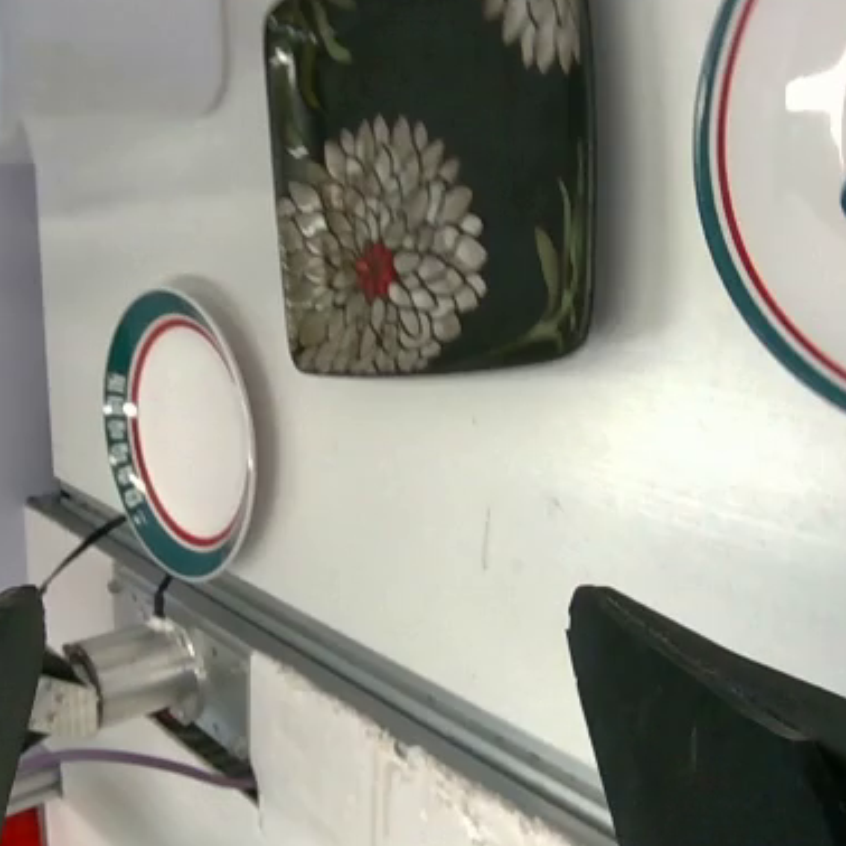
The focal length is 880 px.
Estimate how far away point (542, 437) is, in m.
0.382
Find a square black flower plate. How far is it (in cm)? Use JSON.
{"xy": [428, 66], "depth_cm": 38.5}
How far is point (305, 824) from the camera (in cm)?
56.8
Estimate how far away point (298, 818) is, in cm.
57.4
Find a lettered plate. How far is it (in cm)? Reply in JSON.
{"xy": [175, 399], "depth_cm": 62.6}
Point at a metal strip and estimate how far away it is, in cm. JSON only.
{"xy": [542, 782], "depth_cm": 41.0}
